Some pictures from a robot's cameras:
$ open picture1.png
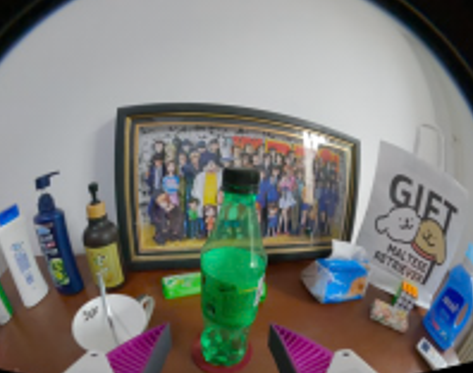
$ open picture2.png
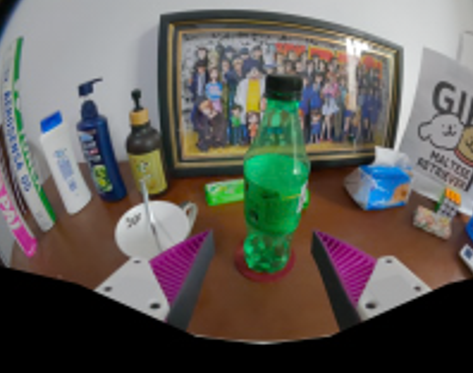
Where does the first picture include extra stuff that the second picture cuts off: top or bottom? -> Top
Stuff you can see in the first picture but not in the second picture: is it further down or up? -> Up
